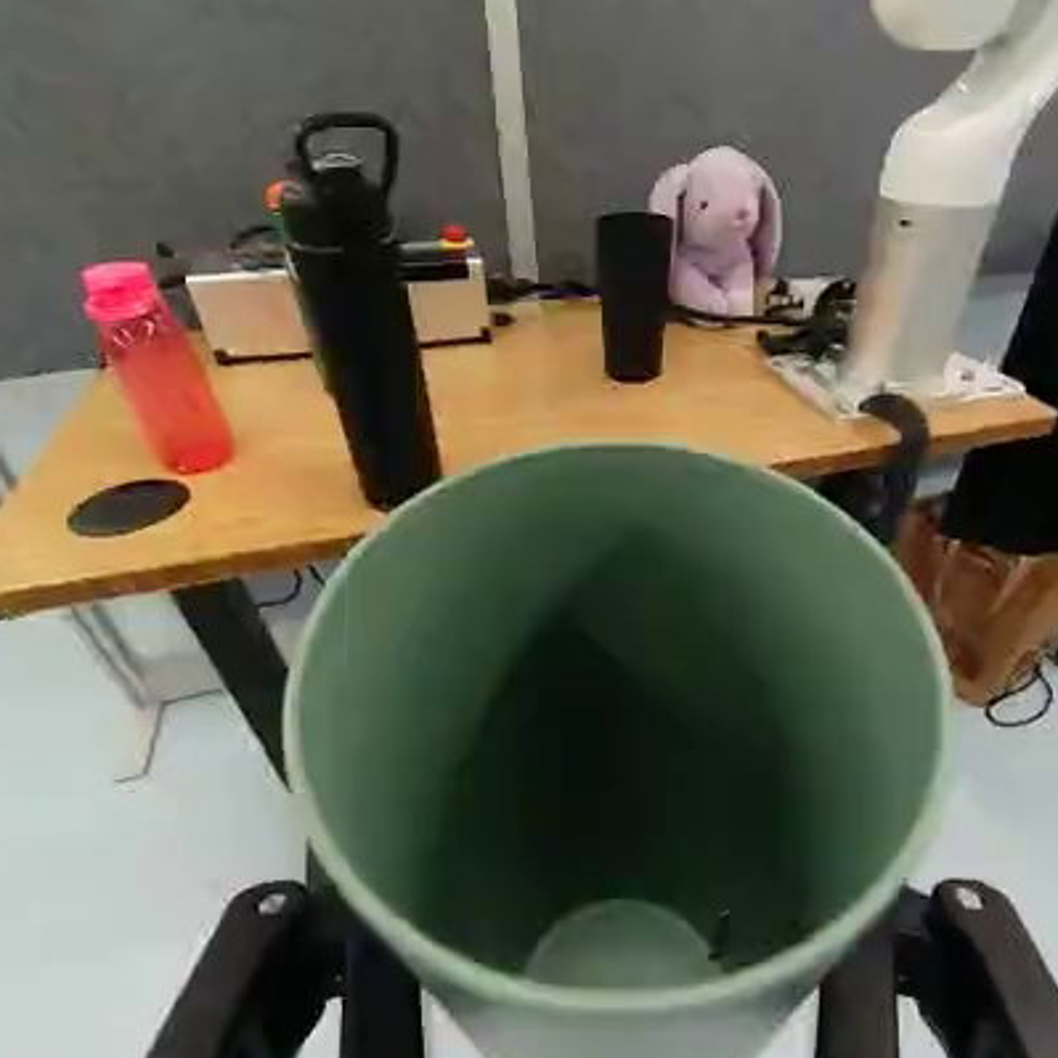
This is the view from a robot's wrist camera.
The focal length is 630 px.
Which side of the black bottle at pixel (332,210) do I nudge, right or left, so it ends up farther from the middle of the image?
right
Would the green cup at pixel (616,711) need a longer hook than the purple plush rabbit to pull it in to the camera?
no
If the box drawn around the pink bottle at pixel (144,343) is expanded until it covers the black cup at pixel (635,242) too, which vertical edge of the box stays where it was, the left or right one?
left
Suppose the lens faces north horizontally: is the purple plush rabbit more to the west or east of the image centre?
east
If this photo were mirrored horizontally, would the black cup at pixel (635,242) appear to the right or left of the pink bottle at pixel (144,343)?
left
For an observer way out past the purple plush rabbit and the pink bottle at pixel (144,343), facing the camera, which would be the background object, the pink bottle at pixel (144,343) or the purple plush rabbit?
the pink bottle
